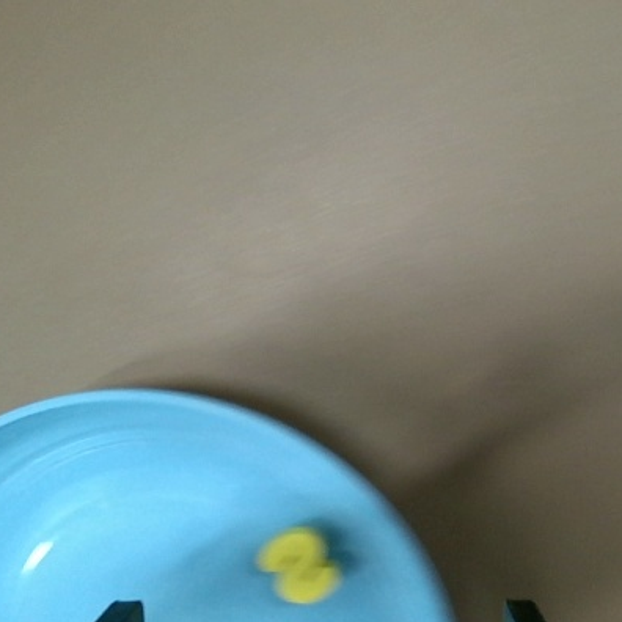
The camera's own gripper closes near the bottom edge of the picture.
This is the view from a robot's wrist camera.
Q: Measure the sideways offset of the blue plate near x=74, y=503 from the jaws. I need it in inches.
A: left: 3.4
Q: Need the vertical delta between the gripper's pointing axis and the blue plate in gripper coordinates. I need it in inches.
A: up: 0.7
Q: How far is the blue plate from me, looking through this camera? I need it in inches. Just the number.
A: 8.0
